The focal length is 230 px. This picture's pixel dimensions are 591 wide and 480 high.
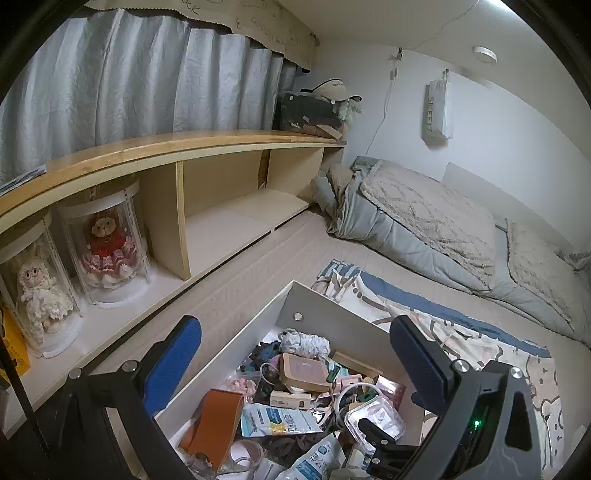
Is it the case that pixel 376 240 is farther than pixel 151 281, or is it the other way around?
pixel 376 240

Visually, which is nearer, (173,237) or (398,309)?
(173,237)

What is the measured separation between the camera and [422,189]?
2.649 ft

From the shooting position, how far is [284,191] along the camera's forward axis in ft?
3.322

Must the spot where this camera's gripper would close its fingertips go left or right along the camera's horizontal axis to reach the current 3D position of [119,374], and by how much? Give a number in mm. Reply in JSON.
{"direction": "left", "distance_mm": 65}

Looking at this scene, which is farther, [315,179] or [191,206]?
[315,179]

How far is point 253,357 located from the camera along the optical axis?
12.08 inches

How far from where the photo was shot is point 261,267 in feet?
1.885

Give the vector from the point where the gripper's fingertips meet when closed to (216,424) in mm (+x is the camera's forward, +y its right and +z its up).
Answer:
(64, -88, -162)

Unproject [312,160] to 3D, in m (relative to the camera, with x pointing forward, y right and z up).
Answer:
(0.893, 0.080, 0.387)

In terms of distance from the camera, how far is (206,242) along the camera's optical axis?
57.4cm

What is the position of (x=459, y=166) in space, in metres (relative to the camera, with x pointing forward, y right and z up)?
(0.869, 0.849, 0.444)

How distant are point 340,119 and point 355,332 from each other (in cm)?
91.2

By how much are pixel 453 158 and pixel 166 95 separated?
124.9cm

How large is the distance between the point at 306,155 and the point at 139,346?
88.1 centimetres

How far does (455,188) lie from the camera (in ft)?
3.023

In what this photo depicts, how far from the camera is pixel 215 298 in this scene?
0.453m

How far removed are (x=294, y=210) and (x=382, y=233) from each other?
0.336m

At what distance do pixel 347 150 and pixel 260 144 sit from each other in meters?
0.801

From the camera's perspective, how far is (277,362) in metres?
0.315

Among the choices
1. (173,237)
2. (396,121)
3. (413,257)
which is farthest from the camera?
(396,121)

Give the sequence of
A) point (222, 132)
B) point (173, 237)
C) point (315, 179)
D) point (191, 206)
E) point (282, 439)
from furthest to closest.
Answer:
point (315, 179), point (191, 206), point (222, 132), point (173, 237), point (282, 439)

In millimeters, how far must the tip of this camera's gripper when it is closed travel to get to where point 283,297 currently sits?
224

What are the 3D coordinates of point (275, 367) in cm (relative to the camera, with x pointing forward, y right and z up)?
(30.4, -2.6, -16.7)

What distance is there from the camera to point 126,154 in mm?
216

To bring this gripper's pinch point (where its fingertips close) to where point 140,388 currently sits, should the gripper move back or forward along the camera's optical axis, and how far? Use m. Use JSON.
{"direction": "back", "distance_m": 0.073}

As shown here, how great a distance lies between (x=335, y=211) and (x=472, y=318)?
643 mm
